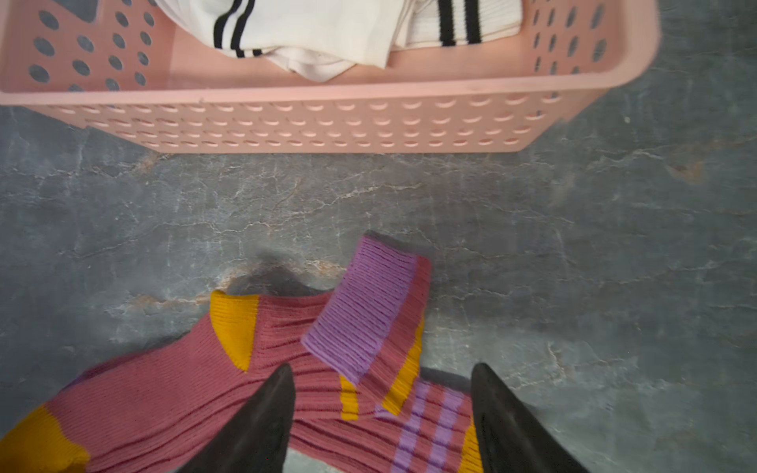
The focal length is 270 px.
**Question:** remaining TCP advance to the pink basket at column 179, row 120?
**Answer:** Around 8.8 cm forward.

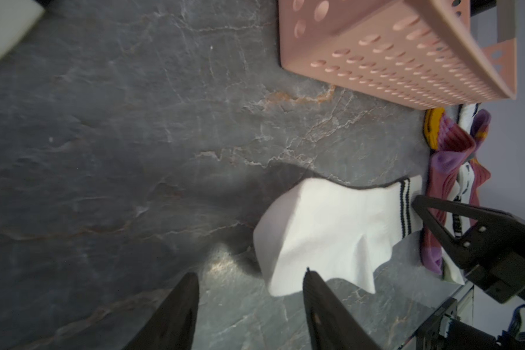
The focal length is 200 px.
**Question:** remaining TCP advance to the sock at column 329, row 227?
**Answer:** Around 6.4 cm forward.

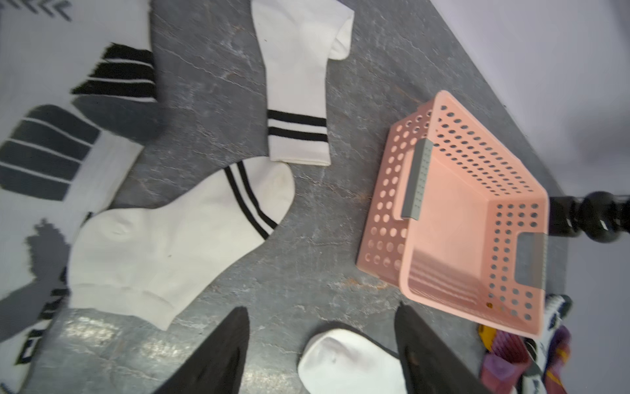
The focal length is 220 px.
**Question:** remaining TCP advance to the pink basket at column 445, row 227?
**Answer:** Around 23.5 cm forward.

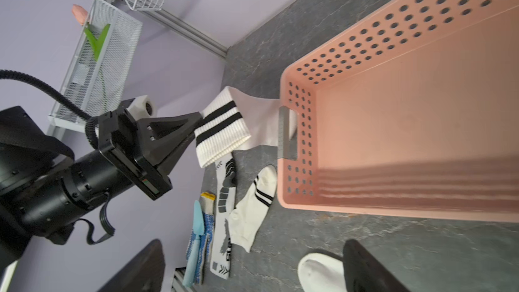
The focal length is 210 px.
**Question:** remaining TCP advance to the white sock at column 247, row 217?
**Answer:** Around 26.6 cm forward.

